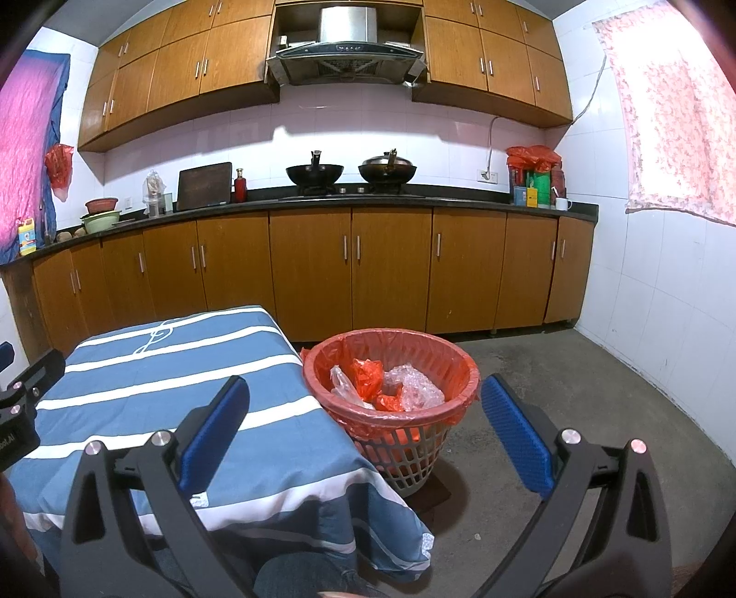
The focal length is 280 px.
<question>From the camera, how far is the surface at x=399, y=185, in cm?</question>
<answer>around 143.1 cm</answer>
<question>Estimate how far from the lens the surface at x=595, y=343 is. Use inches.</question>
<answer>around 53.6 in</answer>
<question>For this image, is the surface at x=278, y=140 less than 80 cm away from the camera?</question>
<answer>no</answer>
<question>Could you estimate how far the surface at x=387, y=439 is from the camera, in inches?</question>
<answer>around 13.7 in</answer>
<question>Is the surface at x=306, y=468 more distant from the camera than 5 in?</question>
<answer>yes</answer>
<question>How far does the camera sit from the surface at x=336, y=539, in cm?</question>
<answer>around 25.8 cm</answer>
